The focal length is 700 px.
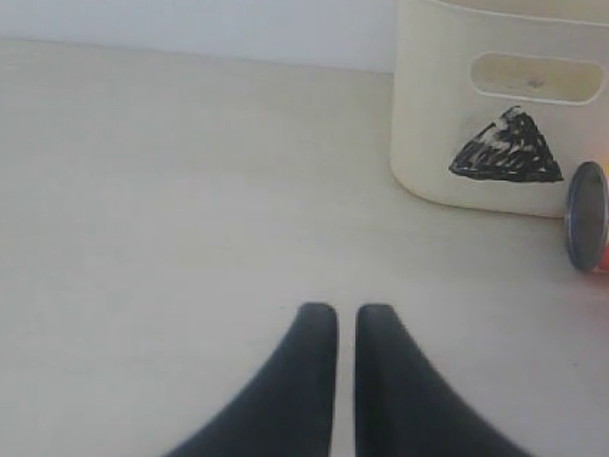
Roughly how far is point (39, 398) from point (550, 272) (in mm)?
298

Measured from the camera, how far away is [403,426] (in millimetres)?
76

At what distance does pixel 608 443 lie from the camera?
338mm

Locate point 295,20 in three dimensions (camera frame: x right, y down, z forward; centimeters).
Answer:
(-0.8, -19.8, 66.5)

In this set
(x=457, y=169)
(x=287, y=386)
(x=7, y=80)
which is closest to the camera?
(x=287, y=386)

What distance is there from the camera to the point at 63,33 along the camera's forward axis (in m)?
0.693

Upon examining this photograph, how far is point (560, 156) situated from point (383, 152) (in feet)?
0.489

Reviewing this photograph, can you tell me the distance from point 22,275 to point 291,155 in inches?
8.35

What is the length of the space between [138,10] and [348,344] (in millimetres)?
629

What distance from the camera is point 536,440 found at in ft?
1.111

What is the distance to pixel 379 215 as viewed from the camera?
1.593 feet

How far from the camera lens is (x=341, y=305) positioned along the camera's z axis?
0.410 m

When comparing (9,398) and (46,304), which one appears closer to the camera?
(9,398)

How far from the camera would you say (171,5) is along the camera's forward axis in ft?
2.182

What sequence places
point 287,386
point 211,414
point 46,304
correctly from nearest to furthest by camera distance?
point 287,386
point 211,414
point 46,304

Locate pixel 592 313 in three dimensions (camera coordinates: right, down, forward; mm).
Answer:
(170, 50, 409)

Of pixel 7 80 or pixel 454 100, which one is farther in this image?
pixel 7 80

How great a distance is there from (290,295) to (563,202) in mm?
202

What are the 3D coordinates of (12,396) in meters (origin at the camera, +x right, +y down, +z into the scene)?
(-0.139, 0.079, 0.356)

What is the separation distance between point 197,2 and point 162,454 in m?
0.457

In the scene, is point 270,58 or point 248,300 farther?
point 270,58

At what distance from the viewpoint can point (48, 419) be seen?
346 millimetres

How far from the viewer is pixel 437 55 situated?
1.372 ft
